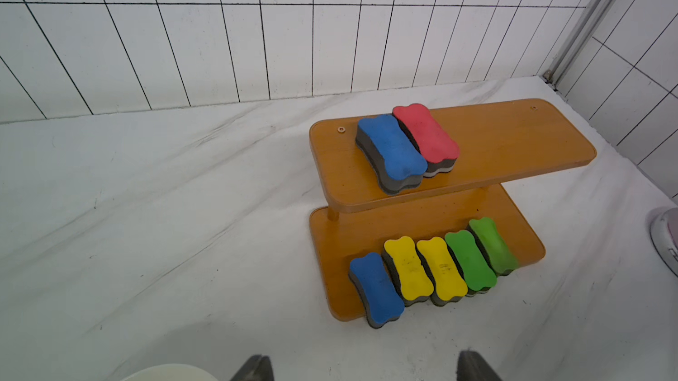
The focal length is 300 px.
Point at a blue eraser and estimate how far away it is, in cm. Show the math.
Location: (381, 301)
Opposite edges: (360, 296), (391, 281)
Apparent size = sqrt((391 - 360)^2 + (296 - 281)^2) = 34 px
Physical size ≈ 3.6 cm
Depth = focal length * physical size / apparent size = 300 * 3.6 / 34 = 31.8 cm
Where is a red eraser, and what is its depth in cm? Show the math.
Location: (438, 148)
Opposite edges: (411, 104), (447, 171)
Apparent size = sqrt((447 - 411)^2 + (171 - 104)^2) = 76 px
Physical size ≈ 6.9 cm
Depth = focal length * physical size / apparent size = 300 * 6.9 / 76 = 27.2 cm
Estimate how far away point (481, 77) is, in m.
0.691
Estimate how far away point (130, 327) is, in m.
0.290
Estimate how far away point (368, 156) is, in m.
0.263
